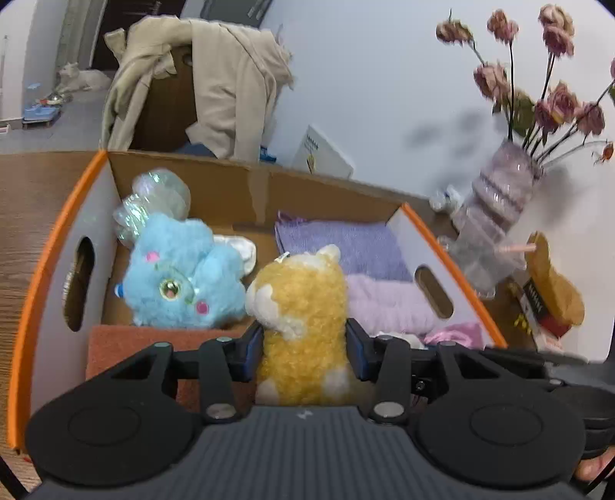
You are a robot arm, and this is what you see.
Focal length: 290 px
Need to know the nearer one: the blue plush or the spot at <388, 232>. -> The blue plush
